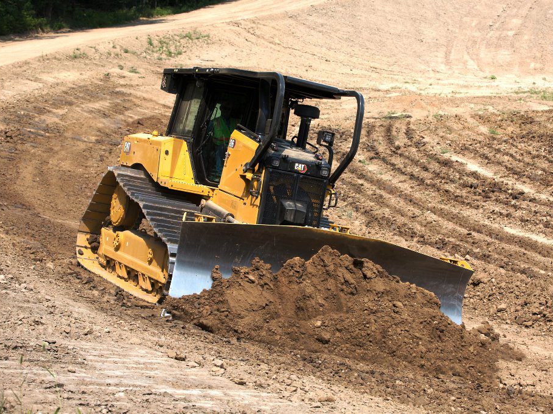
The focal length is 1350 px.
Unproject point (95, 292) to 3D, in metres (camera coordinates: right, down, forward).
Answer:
(-2.22, 1.05, 16.59)

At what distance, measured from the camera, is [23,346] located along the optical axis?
34.3 ft

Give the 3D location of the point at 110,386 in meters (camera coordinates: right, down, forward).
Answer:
(-1.16, 1.25, 9.39)

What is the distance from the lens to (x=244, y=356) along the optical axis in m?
12.5

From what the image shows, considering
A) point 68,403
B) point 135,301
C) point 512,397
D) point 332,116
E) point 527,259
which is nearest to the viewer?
point 68,403

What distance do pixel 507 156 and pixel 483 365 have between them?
18.1 m

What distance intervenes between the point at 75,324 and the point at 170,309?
6.65ft

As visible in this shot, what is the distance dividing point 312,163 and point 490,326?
281 cm

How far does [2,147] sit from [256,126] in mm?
15982

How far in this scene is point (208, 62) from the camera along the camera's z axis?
175ft

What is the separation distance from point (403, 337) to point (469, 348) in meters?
0.88

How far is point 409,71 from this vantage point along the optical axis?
6080 centimetres

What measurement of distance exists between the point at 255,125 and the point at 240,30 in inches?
1833

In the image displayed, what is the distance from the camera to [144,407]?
346 inches

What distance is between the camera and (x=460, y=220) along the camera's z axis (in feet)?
88.1

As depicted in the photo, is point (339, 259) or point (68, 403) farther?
point (339, 259)

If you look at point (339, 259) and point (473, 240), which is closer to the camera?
point (339, 259)

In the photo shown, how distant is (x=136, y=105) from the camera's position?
41456 mm

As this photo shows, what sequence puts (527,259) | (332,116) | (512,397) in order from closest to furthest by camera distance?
(512,397) < (527,259) < (332,116)

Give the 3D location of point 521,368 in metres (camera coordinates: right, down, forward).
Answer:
(2.59, 1.71, 14.30)

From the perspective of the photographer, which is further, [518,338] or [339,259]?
[518,338]

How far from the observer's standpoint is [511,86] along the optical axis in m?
51.3

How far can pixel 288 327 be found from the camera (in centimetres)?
1360
